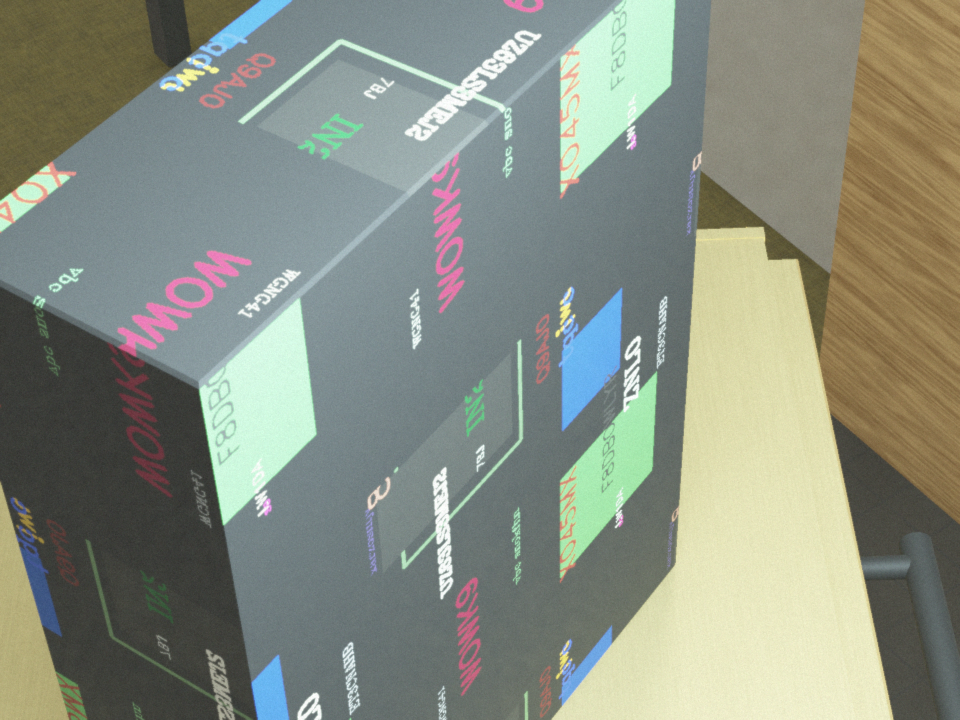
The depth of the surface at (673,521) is fifty-seven centimetres.
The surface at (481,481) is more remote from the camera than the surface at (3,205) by eight centimetres.
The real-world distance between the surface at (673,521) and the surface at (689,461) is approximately five centimetres.
